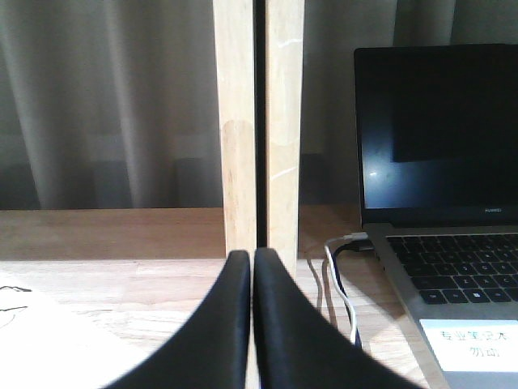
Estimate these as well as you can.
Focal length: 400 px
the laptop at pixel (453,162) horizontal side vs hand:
right
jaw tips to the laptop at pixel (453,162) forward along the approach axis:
33.2 centimetres
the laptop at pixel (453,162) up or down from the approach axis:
down
